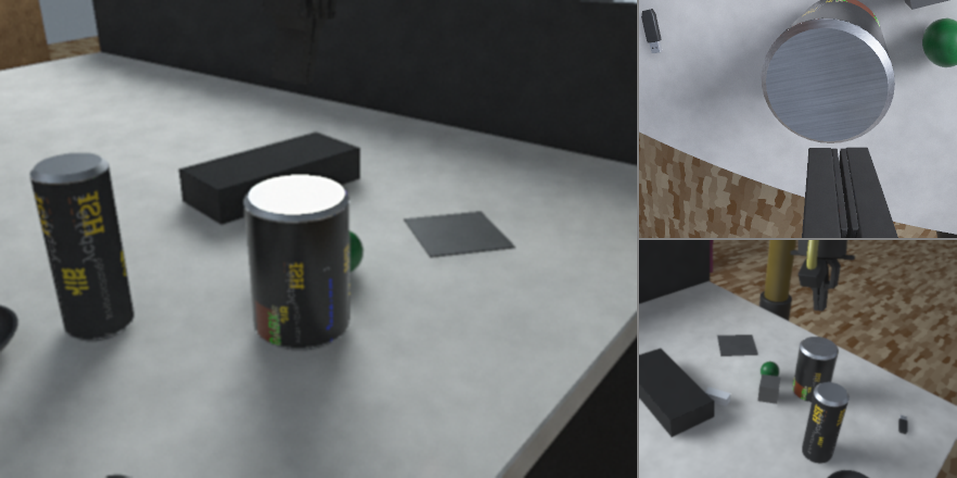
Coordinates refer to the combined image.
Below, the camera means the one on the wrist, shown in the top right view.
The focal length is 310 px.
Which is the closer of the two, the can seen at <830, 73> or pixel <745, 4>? can seen at <830, 73>
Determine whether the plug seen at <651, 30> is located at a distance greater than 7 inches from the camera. yes
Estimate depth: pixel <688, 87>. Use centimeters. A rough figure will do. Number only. 31
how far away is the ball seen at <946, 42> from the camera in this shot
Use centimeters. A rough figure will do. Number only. 20
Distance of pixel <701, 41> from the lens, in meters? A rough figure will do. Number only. 0.28
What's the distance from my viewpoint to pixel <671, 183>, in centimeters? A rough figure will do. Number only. 133
